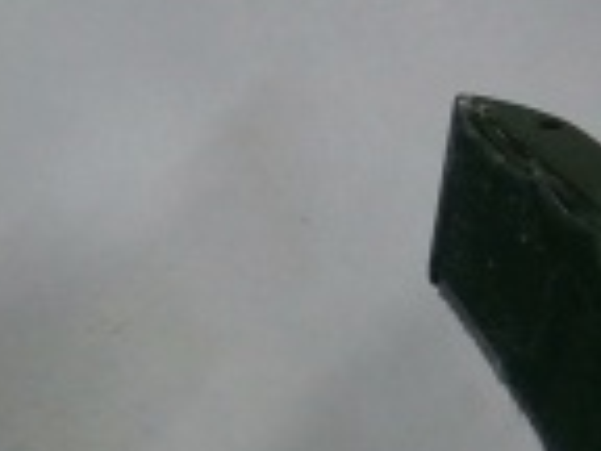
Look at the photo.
- depth of pixel (298, 22)
Use centimetres. Answer in a sentence.
- That's 15.8 cm.
- Depth to pixel (177, 119), please. Use centimetres. Tell me briefly.
- 14.3 cm from the camera.
- Which is nearest the camera out of pixel (540, 331) and pixel (335, 119)? Answer in a sentence.
- Pixel (540, 331) sits closer.
